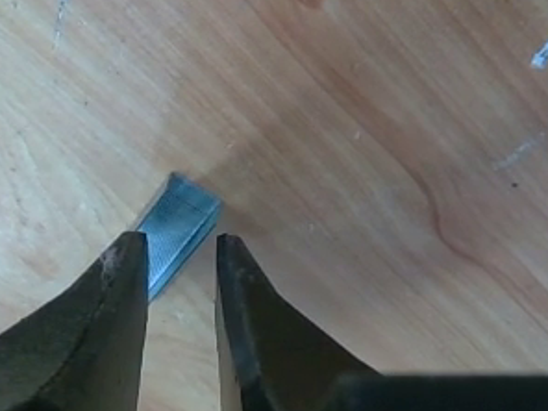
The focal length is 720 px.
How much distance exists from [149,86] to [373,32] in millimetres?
43

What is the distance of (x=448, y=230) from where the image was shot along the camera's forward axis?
0.490 ft

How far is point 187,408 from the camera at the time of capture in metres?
0.190

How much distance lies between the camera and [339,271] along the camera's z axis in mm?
158

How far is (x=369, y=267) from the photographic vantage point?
0.157m

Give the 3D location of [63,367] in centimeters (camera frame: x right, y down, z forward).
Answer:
(-2.4, 1.8, 8.0)

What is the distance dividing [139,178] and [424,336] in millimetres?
73

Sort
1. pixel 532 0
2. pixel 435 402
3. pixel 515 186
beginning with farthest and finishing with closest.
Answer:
1. pixel 515 186
2. pixel 532 0
3. pixel 435 402

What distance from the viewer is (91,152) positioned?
14.6cm

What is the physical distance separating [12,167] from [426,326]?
0.097m

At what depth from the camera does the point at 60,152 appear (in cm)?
14.7

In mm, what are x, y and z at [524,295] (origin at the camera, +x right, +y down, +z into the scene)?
(52, 19, 157)

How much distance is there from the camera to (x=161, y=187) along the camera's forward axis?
0.150m

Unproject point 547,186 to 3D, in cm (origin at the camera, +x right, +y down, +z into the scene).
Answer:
(5.1, -0.4, 14.1)

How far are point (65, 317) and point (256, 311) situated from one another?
1.03 inches

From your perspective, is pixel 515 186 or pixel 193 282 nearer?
pixel 515 186

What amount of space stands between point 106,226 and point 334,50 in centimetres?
6.4

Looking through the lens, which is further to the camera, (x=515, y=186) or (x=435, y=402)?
(x=515, y=186)

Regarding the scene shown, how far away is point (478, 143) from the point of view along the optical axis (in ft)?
0.450

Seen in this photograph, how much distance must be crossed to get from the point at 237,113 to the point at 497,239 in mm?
58

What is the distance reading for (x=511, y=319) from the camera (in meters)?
0.161

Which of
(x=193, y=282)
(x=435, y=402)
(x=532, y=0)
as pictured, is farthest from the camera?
(x=193, y=282)

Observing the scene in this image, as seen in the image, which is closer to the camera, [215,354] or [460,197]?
[460,197]
